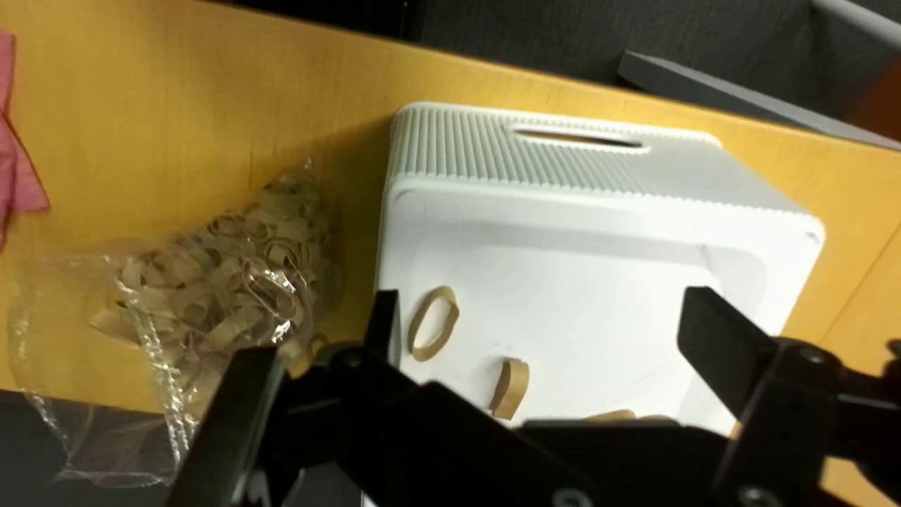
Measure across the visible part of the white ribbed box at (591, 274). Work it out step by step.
True size: about 26.5 cm
Edge pixels: (379, 253), (797, 296)
Size in pixels = sqrt((797 - 379)^2 + (296 - 253)^2) = 420 px
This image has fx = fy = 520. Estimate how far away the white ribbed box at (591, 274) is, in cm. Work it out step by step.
Depth = focal length * true size / size in pixels = 520 * 26.5 / 420 = 32.8 cm
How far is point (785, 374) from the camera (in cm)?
10.1
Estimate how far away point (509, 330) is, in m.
0.347
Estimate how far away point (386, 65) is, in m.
0.421
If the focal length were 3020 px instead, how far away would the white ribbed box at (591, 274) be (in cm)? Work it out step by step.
Depth = focal length * true size / size in pixels = 3020 * 26.5 / 420 = 190.5 cm
